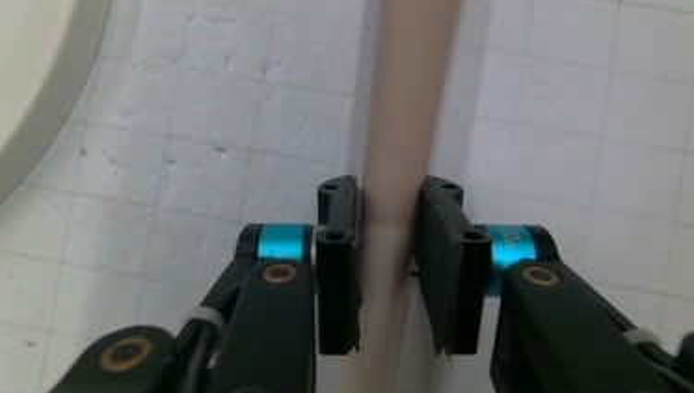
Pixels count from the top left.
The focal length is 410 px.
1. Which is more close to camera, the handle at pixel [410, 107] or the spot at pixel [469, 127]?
the handle at pixel [410, 107]
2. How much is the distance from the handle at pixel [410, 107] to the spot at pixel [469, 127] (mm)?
33 mm
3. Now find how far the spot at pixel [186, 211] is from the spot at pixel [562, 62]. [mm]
113 mm
